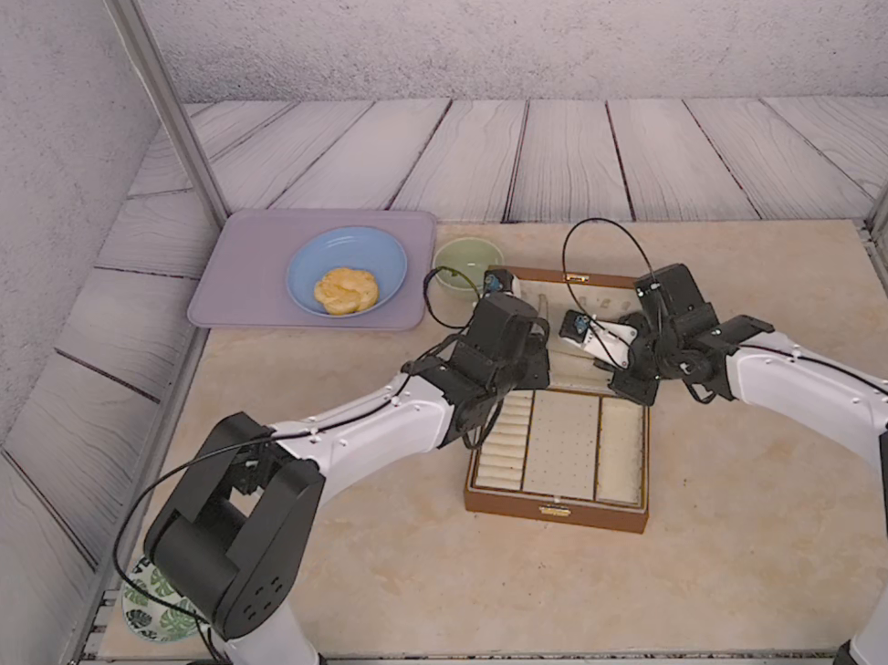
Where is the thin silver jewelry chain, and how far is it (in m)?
(376, 510), 0.903 m
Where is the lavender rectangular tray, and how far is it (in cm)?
(260, 244), 120.8 cm
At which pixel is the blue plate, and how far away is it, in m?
(340, 245), 1.190 m
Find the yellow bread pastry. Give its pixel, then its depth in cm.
(343, 290), 109.6 cm
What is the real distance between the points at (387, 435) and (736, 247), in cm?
82.4
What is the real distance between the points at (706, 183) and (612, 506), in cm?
61.4
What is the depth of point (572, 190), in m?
1.216
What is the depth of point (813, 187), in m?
1.215
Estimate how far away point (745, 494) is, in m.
0.914
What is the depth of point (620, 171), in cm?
118.0
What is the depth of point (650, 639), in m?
0.805
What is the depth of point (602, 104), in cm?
108.4
